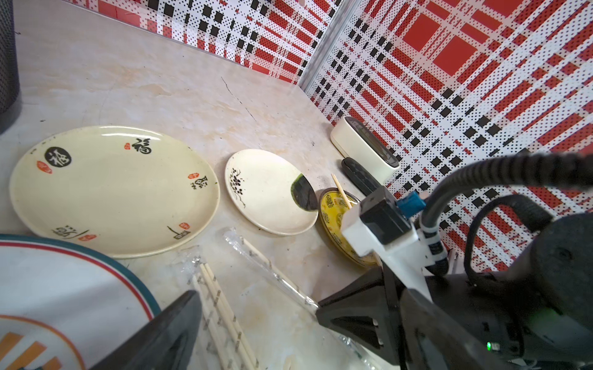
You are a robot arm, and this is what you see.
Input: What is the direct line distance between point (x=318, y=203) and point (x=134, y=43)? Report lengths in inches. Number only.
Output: 16.6
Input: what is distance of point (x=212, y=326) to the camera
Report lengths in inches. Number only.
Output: 6.8
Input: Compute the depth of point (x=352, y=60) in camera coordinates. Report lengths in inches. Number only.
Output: 28.1
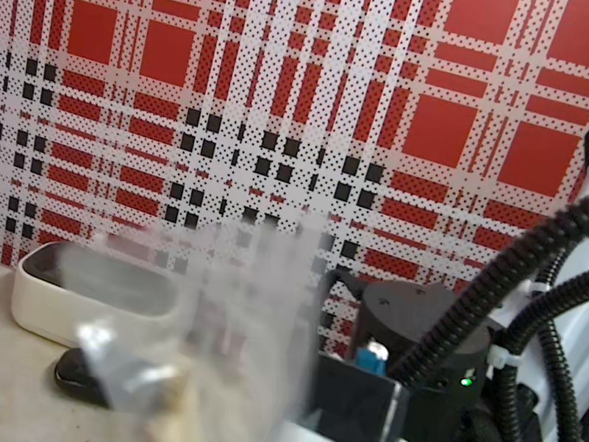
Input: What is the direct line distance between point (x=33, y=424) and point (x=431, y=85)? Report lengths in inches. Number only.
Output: 21.8
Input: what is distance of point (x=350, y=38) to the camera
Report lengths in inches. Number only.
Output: 24.3
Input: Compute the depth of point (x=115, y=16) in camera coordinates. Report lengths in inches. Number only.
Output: 24.8
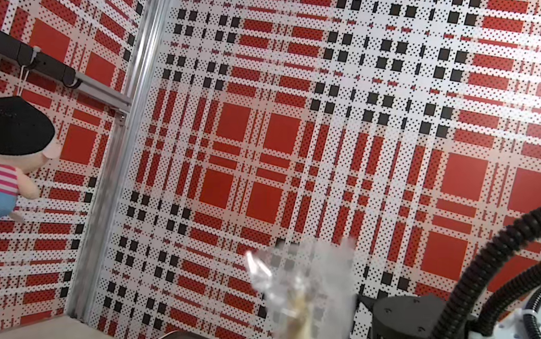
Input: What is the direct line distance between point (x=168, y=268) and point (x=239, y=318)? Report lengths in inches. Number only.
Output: 7.4
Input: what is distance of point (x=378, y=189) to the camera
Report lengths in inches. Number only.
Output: 26.0
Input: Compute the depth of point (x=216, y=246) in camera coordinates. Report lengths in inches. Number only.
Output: 29.3
